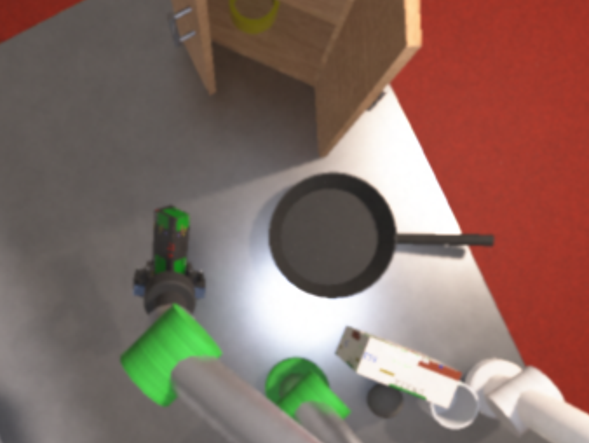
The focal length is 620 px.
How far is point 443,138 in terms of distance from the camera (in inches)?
76.53

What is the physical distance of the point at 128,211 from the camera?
1194mm

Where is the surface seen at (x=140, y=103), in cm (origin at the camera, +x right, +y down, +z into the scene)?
(-30.6, -23.3, 121.1)

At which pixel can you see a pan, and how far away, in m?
(342, 236), 1.228 m

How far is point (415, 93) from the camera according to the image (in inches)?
76.59

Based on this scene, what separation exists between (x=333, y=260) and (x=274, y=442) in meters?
0.569

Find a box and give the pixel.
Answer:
(398, 367)

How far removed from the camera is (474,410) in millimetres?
1135

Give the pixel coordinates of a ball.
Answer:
[385, 400]

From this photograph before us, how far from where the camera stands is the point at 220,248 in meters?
1.207

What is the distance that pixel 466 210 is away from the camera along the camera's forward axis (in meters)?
1.936

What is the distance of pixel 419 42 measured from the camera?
630 mm

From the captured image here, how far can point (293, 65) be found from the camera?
4.030ft

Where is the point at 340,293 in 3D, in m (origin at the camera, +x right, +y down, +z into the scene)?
(0.085, 0.139, 1.189)
